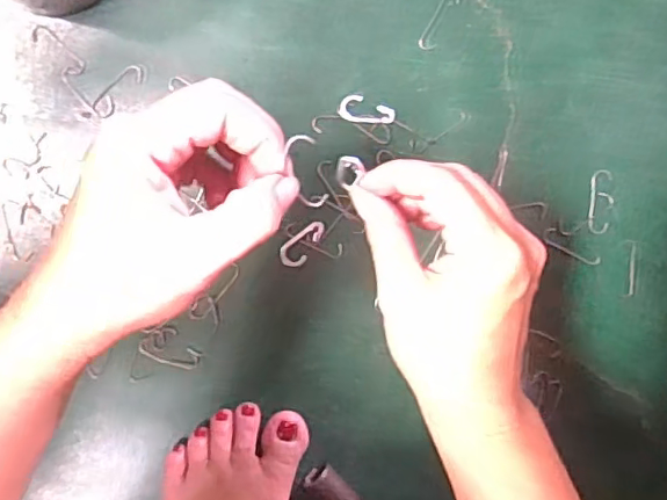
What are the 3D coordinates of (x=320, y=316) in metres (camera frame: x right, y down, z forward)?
(-0.009, 0.046, 0.455)

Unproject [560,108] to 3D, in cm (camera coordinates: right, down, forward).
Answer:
(15.5, -9.6, 43.6)

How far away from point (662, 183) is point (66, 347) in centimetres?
38.7

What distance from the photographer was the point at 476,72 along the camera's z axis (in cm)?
43.3

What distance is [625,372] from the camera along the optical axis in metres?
0.464

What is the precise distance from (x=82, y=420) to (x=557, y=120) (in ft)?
1.283

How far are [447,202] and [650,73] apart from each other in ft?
0.861

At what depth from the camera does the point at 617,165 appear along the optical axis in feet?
1.431

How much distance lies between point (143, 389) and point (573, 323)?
309 mm

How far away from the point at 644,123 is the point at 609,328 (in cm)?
14.4

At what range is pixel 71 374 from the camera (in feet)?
0.796

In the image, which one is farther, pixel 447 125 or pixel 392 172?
pixel 447 125

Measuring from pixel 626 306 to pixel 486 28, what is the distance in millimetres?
217

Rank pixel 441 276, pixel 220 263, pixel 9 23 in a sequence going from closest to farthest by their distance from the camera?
pixel 220 263 < pixel 441 276 < pixel 9 23

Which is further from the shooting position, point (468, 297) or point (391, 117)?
point (391, 117)

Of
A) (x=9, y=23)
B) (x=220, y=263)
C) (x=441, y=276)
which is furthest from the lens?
(x=9, y=23)

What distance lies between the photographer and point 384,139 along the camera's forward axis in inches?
17.02

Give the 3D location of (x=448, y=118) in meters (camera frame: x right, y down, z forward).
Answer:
(0.078, -0.089, 0.435)

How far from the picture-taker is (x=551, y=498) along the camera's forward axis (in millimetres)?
272

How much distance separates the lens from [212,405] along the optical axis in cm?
46.1

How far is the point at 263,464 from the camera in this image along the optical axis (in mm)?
442

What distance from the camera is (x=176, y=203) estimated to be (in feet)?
0.799

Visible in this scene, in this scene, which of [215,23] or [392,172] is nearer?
[392,172]
